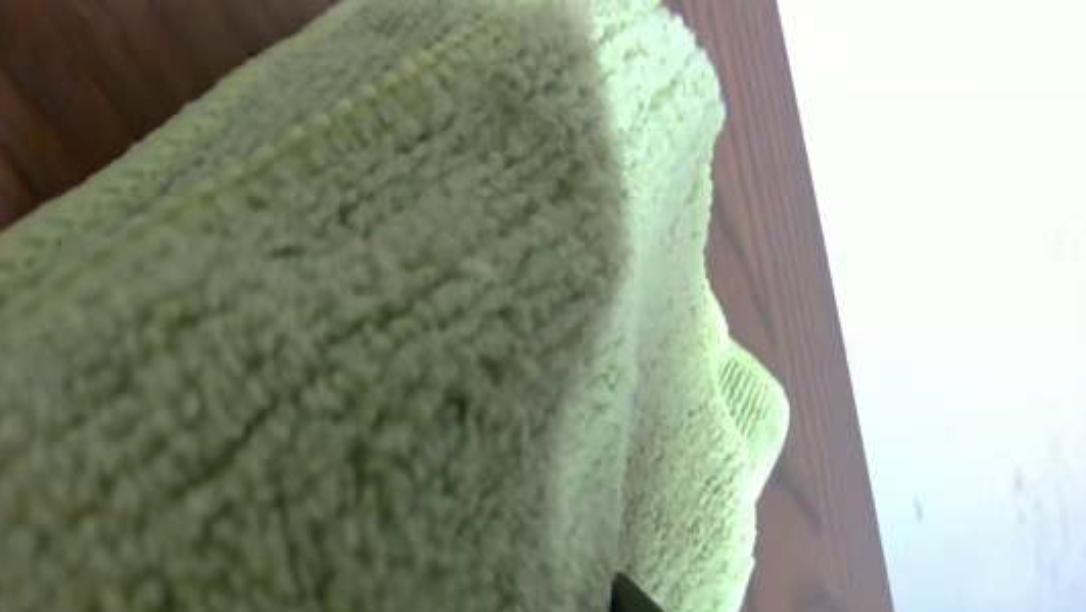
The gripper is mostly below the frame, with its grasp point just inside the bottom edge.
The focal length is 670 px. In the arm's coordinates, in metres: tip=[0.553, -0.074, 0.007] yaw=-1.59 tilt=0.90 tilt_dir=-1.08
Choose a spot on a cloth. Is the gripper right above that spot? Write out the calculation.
Cloth: at (252, 461)
Where the gripper would land: (453, 604)
Offset right in the image ≈ -0.036 m
Offset up in the image ≈ 0.026 m
Image right, in the arm's axes = (cos(yaw), sin(yaw)) = (cos(-1.59), sin(-1.59)) = (-0.019, -1.000)
Image up, in the arm's axes = (-sin(yaw), cos(yaw)) = (1.000, -0.019)
Move = offset right × image right + offset up × image up = -0.036 × (-0.019, -1.000) + 0.026 × (1.000, -0.019) = (0.027, 0.036) m
Goal = tip + move = (0.553, -0.074) + (0.027, 0.036) = (0.580, -0.038) m
Distance to move = √(0.027² + 0.036²) = 0.045 m
Lined up (within 0.02 m)? 0.045 ≥ 0.02, so no
